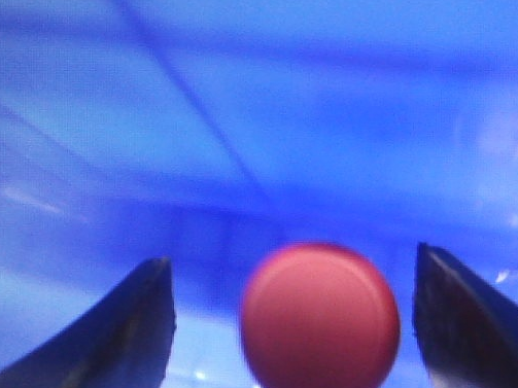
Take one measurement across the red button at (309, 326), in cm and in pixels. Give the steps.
Real span ≈ 3.6 cm
Edges: (240, 326), (400, 326)
Apparent span = 400 - 240 = 160 px
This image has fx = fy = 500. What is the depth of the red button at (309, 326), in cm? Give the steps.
Distance = focal length · real span / apparent span = 500 · 3.6 / 160 = 11.2 cm
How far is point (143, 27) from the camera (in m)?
0.076
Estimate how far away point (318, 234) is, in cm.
18.6
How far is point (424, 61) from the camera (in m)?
0.071
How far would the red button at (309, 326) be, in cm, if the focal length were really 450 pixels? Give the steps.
Distance = focal length · real span / apparent span = 450 · 3.6 / 160 = 10.1 cm
